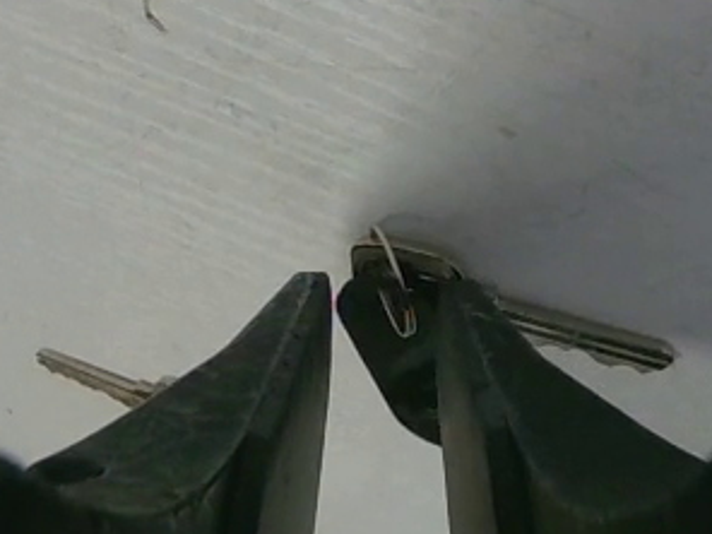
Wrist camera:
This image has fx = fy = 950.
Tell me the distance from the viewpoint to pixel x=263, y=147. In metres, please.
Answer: 0.150 meters.
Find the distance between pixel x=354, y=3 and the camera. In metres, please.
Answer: 0.122 meters.
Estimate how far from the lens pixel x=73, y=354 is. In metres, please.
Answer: 0.229 meters.
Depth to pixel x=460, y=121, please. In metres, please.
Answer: 0.129 meters.
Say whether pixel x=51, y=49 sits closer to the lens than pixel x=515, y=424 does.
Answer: No.
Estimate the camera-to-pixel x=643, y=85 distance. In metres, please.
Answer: 0.113 meters.
